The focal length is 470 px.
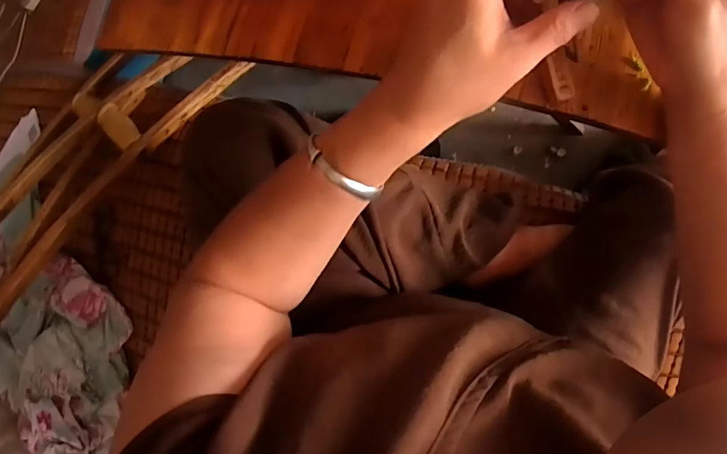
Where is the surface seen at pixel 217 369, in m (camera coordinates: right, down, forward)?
(-0.093, 0.084, 0.268)

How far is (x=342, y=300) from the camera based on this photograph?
0.486 meters

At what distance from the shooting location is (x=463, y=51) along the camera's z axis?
0.797 ft

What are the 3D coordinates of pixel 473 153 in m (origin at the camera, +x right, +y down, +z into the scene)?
(0.225, -0.154, 0.941)

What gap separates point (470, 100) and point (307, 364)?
7.29 inches

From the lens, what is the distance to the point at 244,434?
219 millimetres

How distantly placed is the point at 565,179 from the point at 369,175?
73.7 centimetres

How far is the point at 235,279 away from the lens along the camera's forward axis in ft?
1.074

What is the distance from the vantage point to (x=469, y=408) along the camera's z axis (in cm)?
26.2

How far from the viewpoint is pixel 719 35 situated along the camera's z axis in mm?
197

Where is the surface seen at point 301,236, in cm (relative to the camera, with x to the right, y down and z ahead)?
(-4.2, 0.6, 31.1)

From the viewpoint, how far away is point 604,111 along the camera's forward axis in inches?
11.74

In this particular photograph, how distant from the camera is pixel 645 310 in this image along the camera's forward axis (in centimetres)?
41.2

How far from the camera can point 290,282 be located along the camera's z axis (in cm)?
34.5
